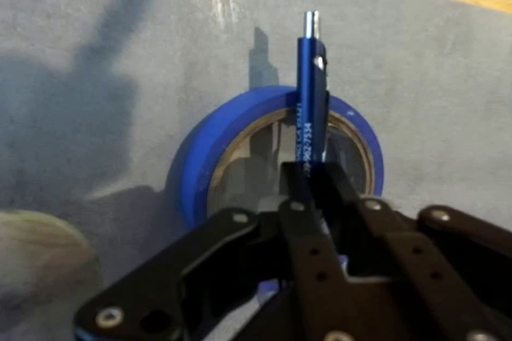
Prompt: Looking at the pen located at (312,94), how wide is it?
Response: The pen located at (312,94) measures 1.2 cm across.

